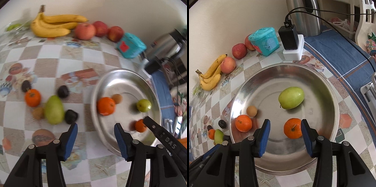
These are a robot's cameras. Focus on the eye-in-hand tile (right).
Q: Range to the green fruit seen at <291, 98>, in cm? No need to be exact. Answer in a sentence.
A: Measured from the camera, the green fruit seen at <291, 98> is 15 centimeters away.
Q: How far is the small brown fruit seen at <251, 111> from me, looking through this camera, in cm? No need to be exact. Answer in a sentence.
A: The z-distance from the camera to the small brown fruit seen at <251, 111> is 19 centimeters.
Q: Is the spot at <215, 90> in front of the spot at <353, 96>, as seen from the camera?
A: no
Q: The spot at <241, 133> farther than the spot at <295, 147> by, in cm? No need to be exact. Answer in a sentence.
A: The front-to-back separation from the spot at <295, 147> back to the spot at <241, 133> is 3 centimeters.
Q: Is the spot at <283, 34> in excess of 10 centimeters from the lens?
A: yes
